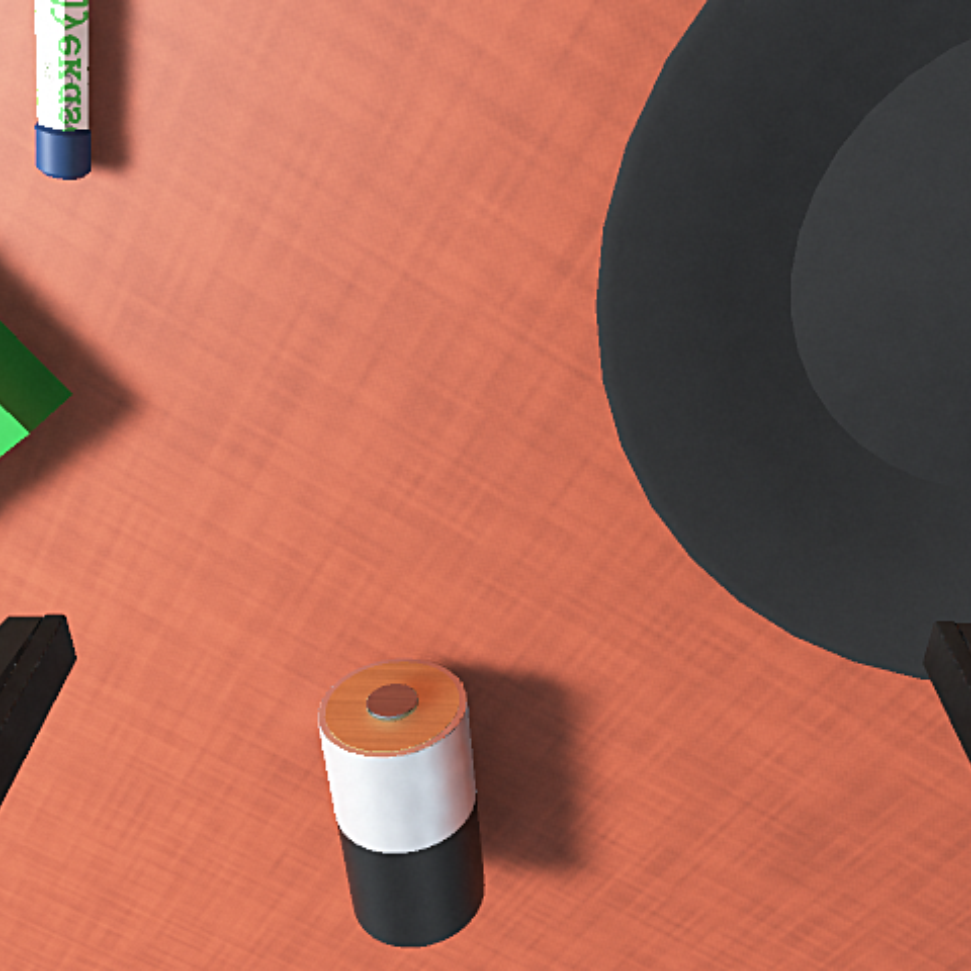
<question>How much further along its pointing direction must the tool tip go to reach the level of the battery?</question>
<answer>6.8cm</answer>
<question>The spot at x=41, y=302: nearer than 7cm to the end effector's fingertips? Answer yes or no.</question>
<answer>no</answer>
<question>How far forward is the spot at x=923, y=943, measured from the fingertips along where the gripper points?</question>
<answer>8.2cm</answer>
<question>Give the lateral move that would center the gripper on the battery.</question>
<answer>left by 2.4cm</answer>
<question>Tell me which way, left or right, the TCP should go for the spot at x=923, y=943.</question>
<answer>right</answer>
